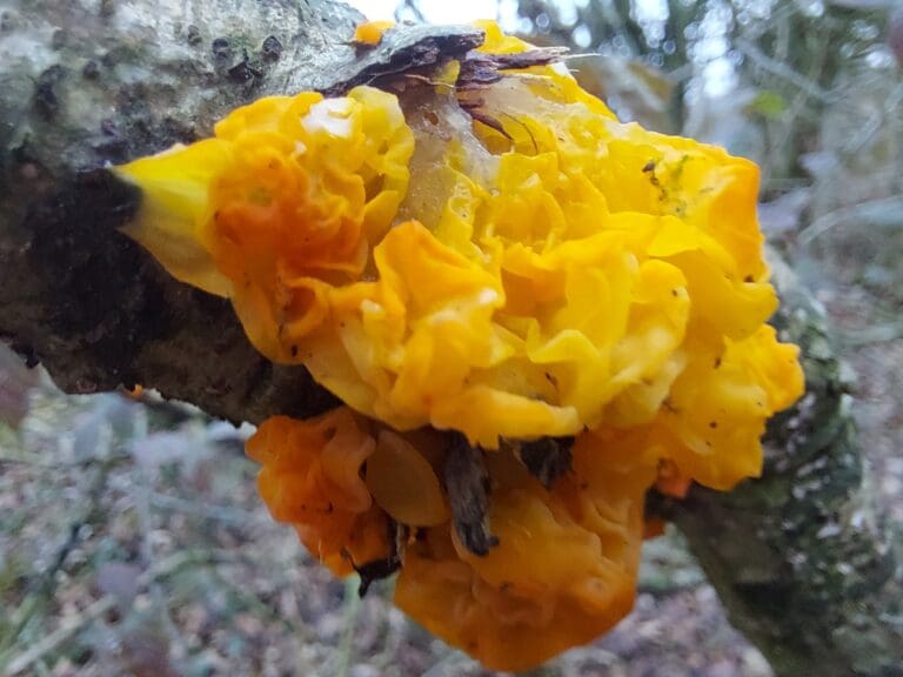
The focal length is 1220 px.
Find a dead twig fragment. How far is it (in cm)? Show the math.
Pixel: (468, 495)
Edge pixels: (457, 434), (481, 556)
Apparent size = √((481 − 457)² + (556 − 434)²) = 124 px
Physical size ≈ 1.3 cm
Depth = focal length × physical size / apparent size = 1220 × 1.3 / 124 = 12.8 cm
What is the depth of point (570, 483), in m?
0.135
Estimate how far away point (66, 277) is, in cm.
12.5
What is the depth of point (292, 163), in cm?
11.7
